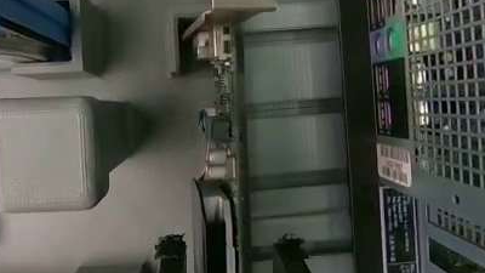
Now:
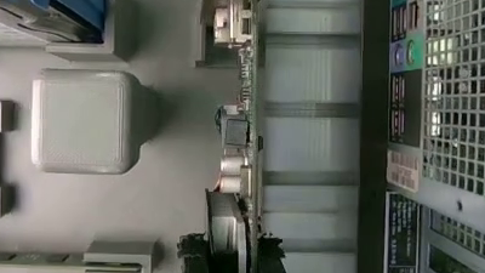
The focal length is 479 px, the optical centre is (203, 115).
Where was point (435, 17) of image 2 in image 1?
[414, 2]
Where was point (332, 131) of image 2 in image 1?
[318, 128]
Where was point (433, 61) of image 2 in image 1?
[415, 48]
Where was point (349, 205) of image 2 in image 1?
[341, 204]
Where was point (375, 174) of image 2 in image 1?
[365, 169]
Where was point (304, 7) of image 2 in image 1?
[278, 3]
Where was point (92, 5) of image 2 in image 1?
[55, 21]
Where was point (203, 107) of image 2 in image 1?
[183, 116]
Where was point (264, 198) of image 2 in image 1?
[252, 204]
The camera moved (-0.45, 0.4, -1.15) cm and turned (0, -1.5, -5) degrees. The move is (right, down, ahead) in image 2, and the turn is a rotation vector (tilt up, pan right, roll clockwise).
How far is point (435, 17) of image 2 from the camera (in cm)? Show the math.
Match in image 1: (414, 2)
Lens distortion: small
Without the rotation = (414, 2) rotated by (0, 1.5, 5) degrees = (438, 20)
Parallax in x = 438 − 435 = 3 px, too small to triangulate
Depth ≈ 20.8 cm
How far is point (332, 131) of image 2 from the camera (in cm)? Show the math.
Match in image 1: (318, 128)
Lens distortion: small
Without the rotation = (318, 128) rotated by (0, 1.5, 5) degrees = (330, 139)
Parallax in y = 139 − 131 = 8 px, too small to triangulate
Depth ≈ 27.5 cm
